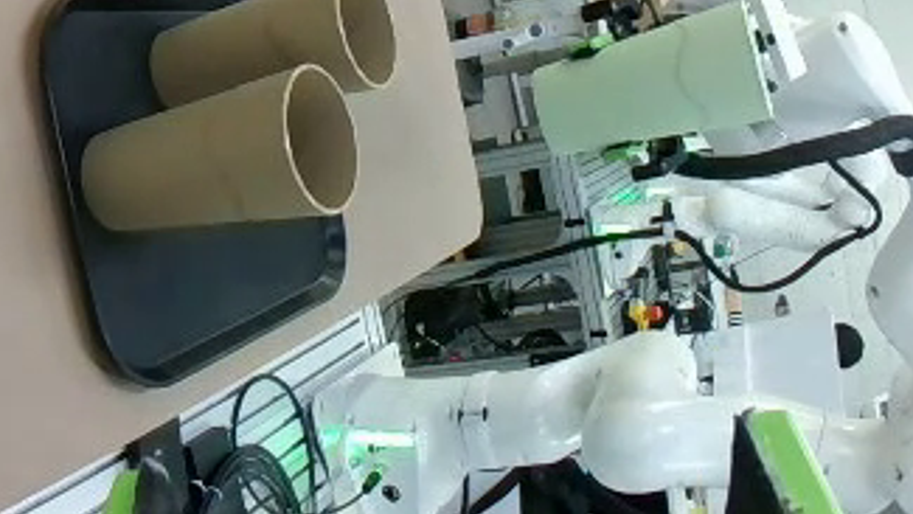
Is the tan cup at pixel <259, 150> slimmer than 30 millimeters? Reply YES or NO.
NO
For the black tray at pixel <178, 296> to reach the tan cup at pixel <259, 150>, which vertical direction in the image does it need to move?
up
